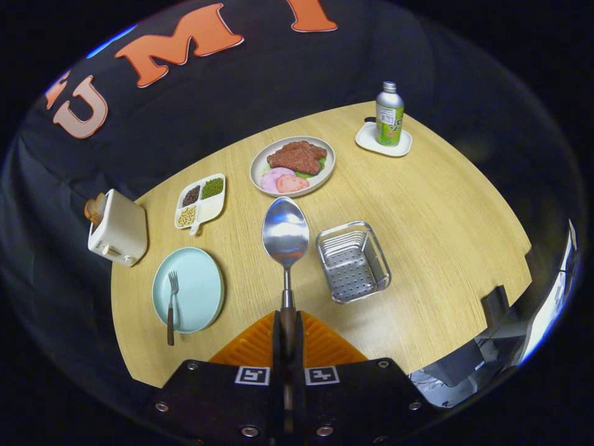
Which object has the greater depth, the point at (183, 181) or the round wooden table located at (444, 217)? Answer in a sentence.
Of the two, the point at (183, 181) and the round wooden table located at (444, 217), the farther is the point at (183, 181).
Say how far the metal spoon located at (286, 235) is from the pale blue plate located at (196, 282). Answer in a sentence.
The actual distance between the metal spoon located at (286, 235) and the pale blue plate located at (196, 282) is close to 31.2 cm.
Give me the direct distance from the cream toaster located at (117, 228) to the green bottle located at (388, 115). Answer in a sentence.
The segment joining the cream toaster located at (117, 228) and the green bottle located at (388, 115) has a length of 72.5 cm.
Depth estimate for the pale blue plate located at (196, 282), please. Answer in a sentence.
The range from the camera to the pale blue plate located at (196, 282) is 36.9 cm.
